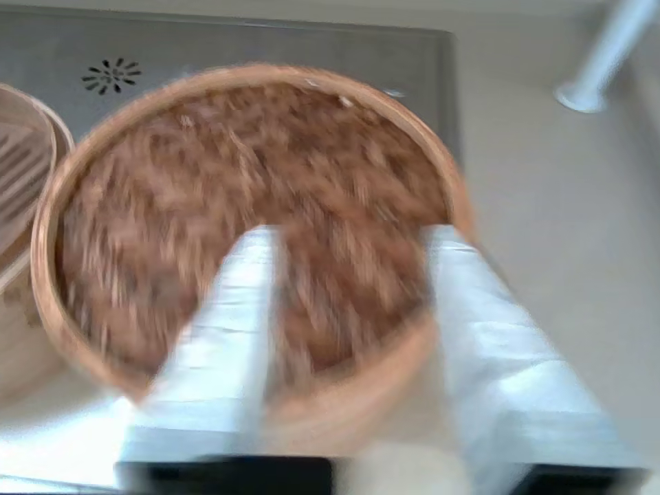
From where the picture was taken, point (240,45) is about 26.5in away.
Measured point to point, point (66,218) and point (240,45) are 18.9in apart.
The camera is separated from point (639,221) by 19.3in.
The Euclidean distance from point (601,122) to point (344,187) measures 17.6in.
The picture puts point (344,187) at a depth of 11.7in.
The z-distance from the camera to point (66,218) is 11.4in.
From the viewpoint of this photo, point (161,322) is 9.7in away.
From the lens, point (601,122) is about 22.6in away.
